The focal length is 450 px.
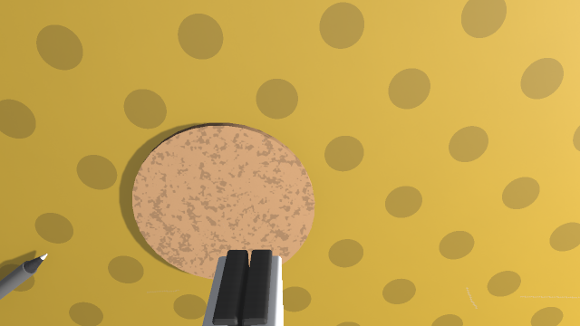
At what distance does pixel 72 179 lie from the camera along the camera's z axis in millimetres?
221

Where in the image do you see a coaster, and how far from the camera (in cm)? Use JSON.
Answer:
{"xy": [222, 196], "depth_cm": 22.3}

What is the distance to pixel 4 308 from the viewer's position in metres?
0.256

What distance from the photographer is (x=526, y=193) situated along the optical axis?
9.12 inches

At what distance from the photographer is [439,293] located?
0.855ft

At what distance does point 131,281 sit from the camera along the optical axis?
0.250 metres

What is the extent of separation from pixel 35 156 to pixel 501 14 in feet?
0.729

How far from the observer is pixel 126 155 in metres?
0.216

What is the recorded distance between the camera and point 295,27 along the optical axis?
0.191 meters

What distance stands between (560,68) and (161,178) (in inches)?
7.57

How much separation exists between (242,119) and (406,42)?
3.20 inches

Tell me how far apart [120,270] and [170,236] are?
4.0 cm

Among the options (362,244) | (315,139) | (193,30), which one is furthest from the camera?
(362,244)

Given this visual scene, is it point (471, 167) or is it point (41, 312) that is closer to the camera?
point (471, 167)

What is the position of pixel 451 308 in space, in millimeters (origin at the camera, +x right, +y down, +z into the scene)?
(96, 87, 266)

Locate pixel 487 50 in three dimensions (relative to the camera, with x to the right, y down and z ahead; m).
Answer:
(0.087, -0.050, 0.198)

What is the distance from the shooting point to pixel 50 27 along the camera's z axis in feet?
0.618

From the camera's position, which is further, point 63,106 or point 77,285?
point 77,285
